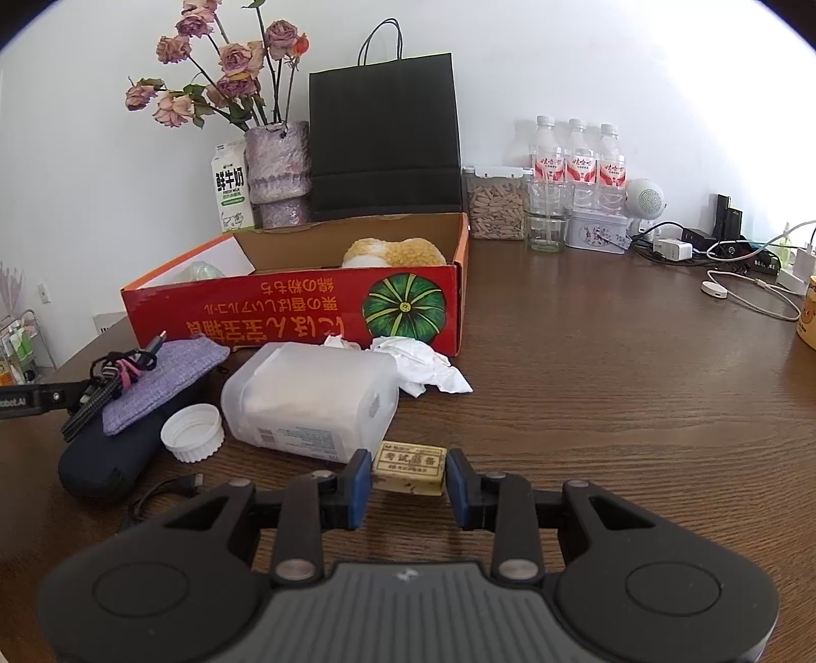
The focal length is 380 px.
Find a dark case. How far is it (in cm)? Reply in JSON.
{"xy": [107, 458], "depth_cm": 16.3}
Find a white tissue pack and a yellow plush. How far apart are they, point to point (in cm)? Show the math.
White tissue pack: pixel (312, 403), depth ≈ 18.0 cm
Yellow plush: pixel (392, 253), depth ≈ 35.5 cm
Offset across the image ≈ 13.1 cm
Depth offset = 35.5 − 18.0 = 17.5 cm
Distance = √(offset across the image² + depth offset²) = √(13.1² + 17.5²) = 21.9 cm
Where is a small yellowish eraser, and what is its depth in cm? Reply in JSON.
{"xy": [411, 465], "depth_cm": 14.3}
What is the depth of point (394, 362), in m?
0.212
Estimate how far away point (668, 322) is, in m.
0.319
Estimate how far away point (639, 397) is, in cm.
22.5
